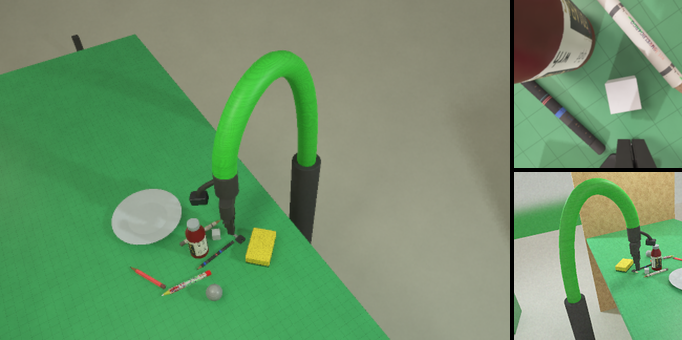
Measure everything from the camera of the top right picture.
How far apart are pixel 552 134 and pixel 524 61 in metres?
0.112

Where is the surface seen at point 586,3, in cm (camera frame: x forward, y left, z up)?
(14.2, 0.8, 6.0)

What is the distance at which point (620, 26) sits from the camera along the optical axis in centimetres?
13.3

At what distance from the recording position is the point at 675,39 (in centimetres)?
13.6

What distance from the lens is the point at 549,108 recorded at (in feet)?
0.487

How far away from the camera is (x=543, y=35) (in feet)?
0.197

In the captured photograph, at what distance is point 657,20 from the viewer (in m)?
0.136

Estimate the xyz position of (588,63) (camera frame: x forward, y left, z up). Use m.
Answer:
(0.148, 0.007, 0.016)

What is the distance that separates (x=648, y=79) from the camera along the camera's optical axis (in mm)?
142

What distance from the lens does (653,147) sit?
149 millimetres

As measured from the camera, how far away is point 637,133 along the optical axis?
5.88 inches

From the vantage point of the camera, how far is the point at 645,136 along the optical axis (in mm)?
149

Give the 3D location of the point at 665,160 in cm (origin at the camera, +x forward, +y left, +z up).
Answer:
(14.9, -5.5, -6.2)
